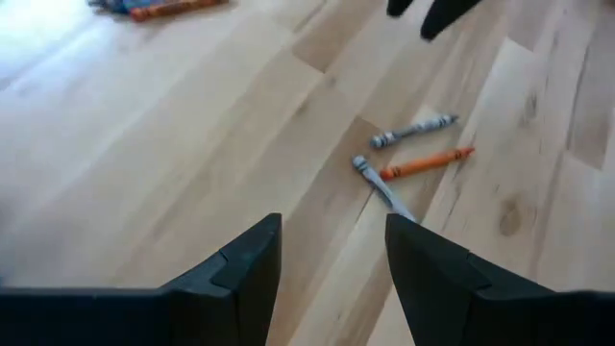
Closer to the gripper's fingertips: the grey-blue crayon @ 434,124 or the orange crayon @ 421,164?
orange crayon
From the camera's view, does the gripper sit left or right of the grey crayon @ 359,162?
left
